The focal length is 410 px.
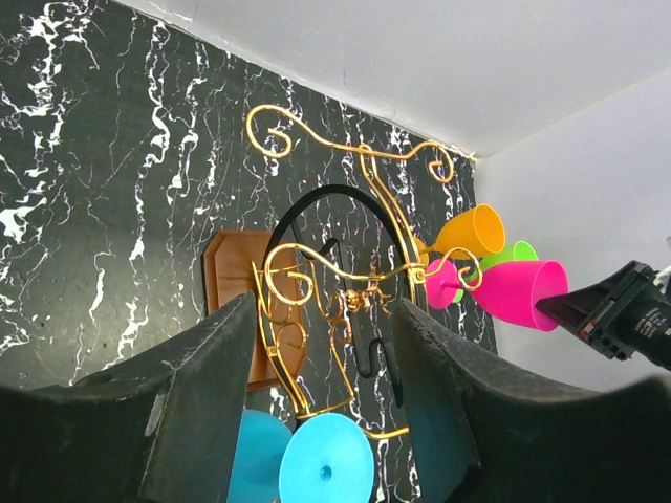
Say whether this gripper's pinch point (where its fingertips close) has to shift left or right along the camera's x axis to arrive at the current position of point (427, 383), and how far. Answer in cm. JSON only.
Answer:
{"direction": "right", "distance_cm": 2.6}

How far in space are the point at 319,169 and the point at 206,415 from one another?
640 mm

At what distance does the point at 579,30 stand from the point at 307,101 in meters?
0.47

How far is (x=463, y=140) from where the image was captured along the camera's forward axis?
971 millimetres

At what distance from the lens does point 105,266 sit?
18.57 inches

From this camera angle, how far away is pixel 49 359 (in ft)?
1.37

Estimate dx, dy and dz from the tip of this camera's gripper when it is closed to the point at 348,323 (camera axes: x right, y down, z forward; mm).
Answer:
(34, 90, 499)

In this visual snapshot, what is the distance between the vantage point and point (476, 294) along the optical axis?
539 millimetres

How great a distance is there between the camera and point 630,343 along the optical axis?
42.2 cm

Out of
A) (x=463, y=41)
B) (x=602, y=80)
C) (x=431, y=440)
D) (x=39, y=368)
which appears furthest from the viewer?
(x=602, y=80)

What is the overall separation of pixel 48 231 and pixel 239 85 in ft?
1.19

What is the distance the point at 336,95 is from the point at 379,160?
0.15m

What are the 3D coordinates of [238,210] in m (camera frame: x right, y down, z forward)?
(-0.129, -0.064, 0.594)

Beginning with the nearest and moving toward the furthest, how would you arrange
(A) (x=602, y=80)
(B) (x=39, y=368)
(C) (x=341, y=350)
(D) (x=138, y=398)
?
(D) (x=138, y=398) → (B) (x=39, y=368) → (C) (x=341, y=350) → (A) (x=602, y=80)

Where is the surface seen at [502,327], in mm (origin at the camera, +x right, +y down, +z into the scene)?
(377, 158, 882)

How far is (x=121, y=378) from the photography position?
75 mm

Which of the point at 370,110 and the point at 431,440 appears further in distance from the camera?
the point at 370,110

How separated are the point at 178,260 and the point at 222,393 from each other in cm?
44.9

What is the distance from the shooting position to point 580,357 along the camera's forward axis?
753 millimetres

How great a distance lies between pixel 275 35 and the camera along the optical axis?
662mm

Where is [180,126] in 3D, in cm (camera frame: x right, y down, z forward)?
(-20.8, -18.1, 57.6)

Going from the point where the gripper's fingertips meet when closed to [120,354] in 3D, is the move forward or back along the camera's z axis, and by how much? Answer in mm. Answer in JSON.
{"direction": "forward", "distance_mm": 307}

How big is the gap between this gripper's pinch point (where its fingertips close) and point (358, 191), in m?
0.26

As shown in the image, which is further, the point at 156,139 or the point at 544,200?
the point at 544,200

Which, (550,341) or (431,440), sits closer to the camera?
(431,440)

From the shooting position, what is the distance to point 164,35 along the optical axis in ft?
1.98

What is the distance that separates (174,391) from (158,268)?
0.47 m
